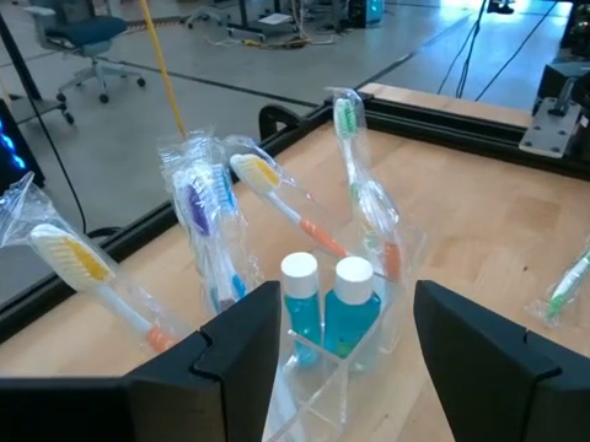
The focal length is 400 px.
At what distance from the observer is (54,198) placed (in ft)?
6.84

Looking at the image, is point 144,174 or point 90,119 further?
point 90,119

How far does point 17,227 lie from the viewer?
0.13 metres

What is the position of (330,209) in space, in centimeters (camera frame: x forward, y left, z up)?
(44.3, -3.9, 1.3)

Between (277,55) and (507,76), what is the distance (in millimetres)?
1992

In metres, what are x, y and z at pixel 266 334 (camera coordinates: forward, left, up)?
(0.084, 0.006, -0.024)

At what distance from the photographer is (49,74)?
341.7 centimetres

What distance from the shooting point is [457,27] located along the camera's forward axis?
4133 millimetres

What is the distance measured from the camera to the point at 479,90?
2.82m

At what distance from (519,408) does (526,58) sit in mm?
3991

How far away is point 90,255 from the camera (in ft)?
0.51

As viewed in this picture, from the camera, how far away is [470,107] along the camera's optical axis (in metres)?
0.62

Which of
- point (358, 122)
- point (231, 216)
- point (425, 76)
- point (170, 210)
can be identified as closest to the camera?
point (231, 216)

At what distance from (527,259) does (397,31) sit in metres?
4.38

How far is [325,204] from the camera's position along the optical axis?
1.487 feet

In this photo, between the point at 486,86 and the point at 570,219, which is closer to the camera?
the point at 570,219

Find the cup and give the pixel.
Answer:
(325, 367)

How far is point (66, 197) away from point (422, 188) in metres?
2.10
